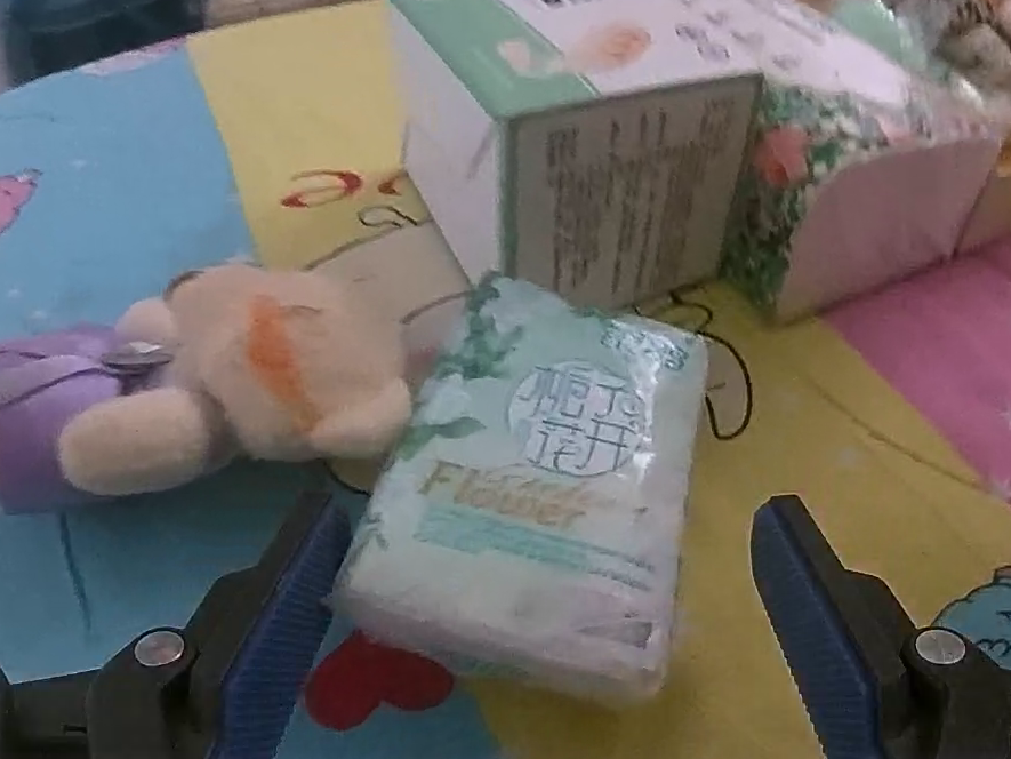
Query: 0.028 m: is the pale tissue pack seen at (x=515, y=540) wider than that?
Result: yes
